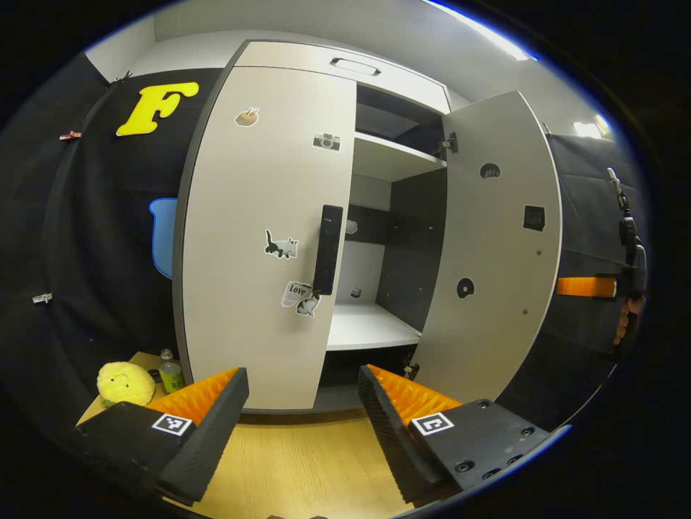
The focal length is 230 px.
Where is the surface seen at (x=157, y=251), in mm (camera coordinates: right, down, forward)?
(-597, -31, 557)

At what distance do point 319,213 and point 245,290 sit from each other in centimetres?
18.0

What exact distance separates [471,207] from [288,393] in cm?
55.4

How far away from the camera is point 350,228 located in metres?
0.67

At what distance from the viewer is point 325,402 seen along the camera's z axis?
17.09 inches

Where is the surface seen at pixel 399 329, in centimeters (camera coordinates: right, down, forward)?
(14.2, 19.5, 54.2)

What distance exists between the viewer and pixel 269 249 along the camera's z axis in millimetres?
332

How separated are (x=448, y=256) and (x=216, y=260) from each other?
0.44 m

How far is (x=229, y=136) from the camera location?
10.96 inches

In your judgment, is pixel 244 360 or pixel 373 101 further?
pixel 373 101

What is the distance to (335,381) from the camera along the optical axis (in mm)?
519

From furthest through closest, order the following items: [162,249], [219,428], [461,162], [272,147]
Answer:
[162,249] → [461,162] → [272,147] → [219,428]

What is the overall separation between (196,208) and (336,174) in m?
0.23

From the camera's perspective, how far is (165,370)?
379 mm

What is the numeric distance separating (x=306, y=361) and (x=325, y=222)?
0.29m

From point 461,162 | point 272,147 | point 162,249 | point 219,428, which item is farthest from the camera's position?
point 162,249

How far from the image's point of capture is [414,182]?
0.58 m

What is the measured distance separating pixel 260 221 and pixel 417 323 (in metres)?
0.46

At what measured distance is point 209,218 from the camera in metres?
0.29

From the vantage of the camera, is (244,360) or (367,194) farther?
(367,194)

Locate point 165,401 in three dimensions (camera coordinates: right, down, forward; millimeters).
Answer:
(-85, 83, 66)

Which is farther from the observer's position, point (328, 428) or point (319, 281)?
point (328, 428)

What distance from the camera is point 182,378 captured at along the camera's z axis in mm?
407
